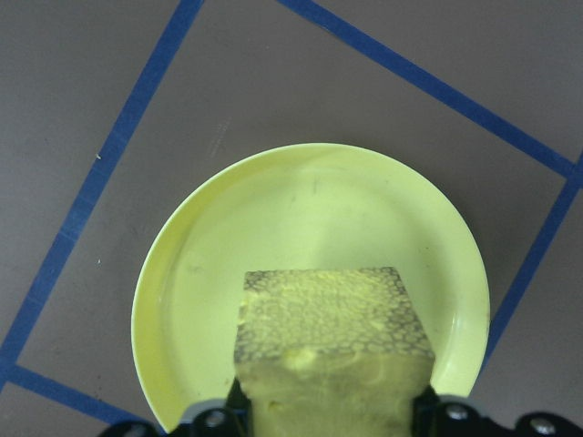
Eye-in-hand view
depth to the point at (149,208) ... 21.8 centimetres
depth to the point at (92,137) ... 21.1 centimetres
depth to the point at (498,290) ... 24.7 centimetres
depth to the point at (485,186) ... 24.0 centimetres
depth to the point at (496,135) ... 23.8 centimetres
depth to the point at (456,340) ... 23.5 centimetres
